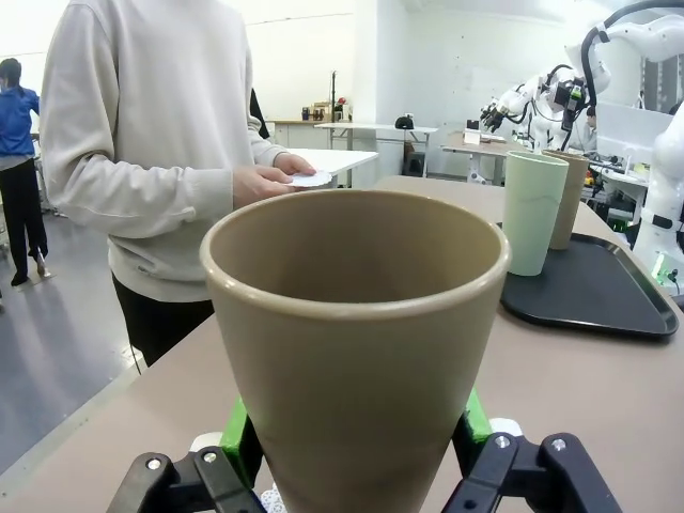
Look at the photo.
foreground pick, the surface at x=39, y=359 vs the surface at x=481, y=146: surface at x=39, y=359
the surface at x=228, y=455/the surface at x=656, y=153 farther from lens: surface at x=656, y=153
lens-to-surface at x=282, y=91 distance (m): 5.43
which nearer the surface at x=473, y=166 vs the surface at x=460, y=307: surface at x=460, y=307
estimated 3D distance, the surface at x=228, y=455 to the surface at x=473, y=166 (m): 2.39
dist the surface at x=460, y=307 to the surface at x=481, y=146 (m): 2.42
